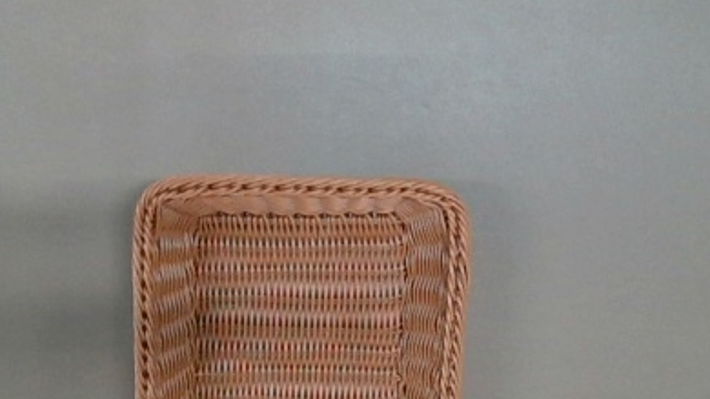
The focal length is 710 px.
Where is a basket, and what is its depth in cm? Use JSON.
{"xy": [303, 303], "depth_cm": 57.5}
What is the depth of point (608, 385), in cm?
59.0
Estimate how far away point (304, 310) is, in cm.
57.5
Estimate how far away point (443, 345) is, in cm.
52.7
